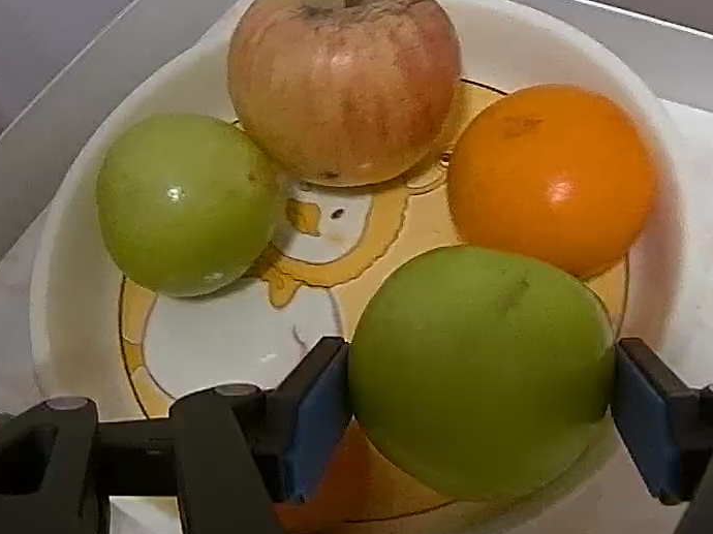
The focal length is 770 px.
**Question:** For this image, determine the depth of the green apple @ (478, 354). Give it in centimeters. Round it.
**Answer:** 12

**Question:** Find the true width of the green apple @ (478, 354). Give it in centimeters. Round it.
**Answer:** 4

